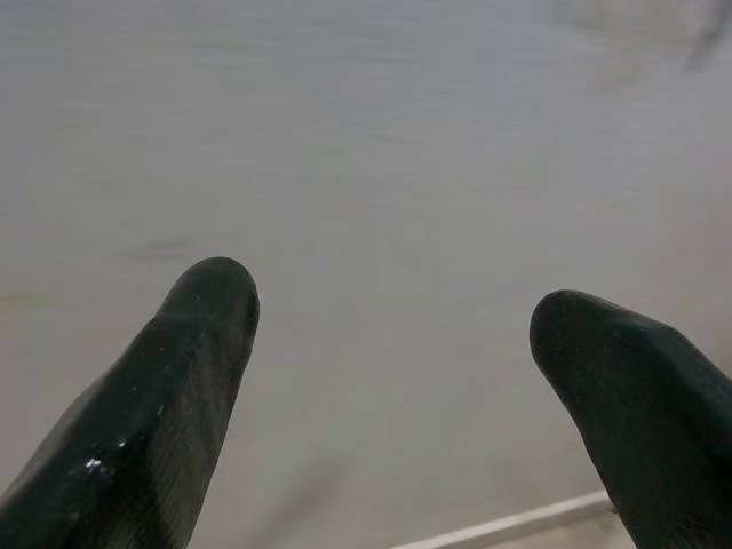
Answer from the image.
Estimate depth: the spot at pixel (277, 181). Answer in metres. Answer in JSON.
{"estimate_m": 0.227}
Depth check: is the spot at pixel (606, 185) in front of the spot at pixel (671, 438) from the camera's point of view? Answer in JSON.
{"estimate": false}
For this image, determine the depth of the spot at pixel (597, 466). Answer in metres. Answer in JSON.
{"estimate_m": 0.083}
